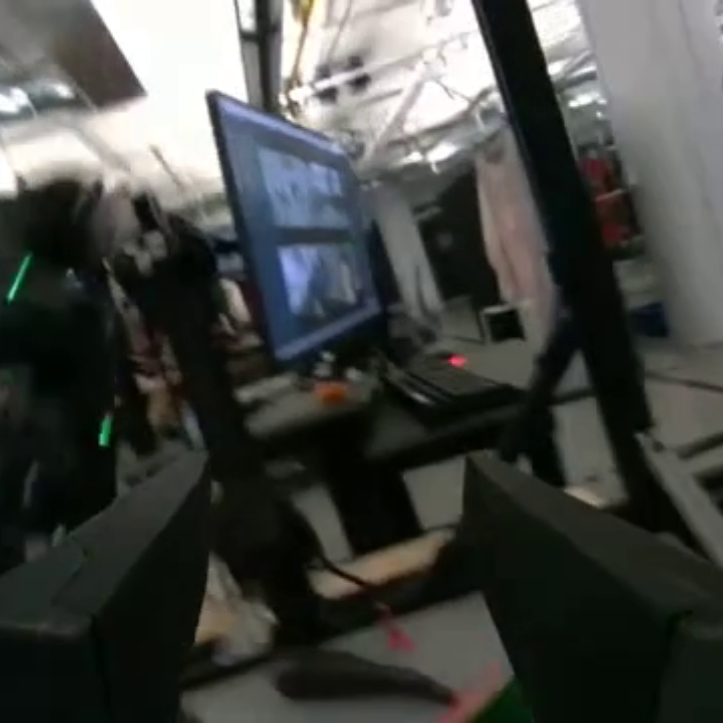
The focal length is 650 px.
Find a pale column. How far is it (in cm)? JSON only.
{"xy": [677, 163], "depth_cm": 352.0}
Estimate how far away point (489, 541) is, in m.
0.096
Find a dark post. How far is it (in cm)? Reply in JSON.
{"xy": [557, 239], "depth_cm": 58.1}
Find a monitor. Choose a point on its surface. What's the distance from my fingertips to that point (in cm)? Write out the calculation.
Where the fingertips would meet: at (341, 481), depth ≈ 11.0 cm
Monitor: at (300, 229), depth ≈ 113.7 cm
Ahead = object depth - fingertip depth = 113.7 - 11.0 = 102.7 cm
Right of the fingertips ≈ 2.3 cm
Down from the fingertips ≈ -25.9 cm
Distance = √(ahead² + right² + down²) = √(102.7² + 2.3² + (-25.9)²) = 105.9 cm
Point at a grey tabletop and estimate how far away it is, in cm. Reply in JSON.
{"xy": [418, 657], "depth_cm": 54.8}
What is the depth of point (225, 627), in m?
0.693
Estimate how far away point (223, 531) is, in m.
0.593
